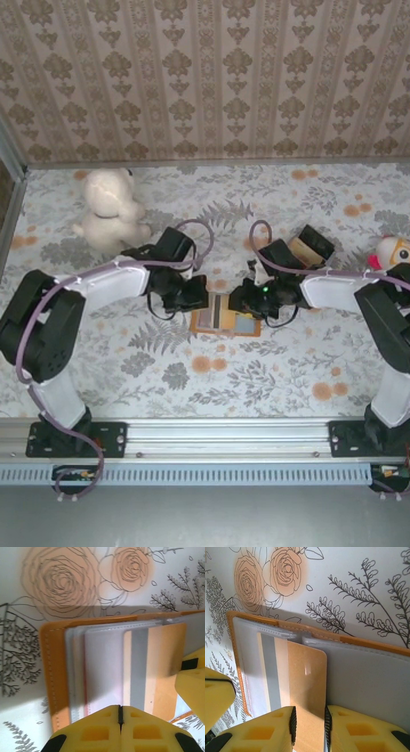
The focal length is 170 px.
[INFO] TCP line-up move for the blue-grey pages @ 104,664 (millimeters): left by 9 and up by 20
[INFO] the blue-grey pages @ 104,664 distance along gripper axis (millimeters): 19
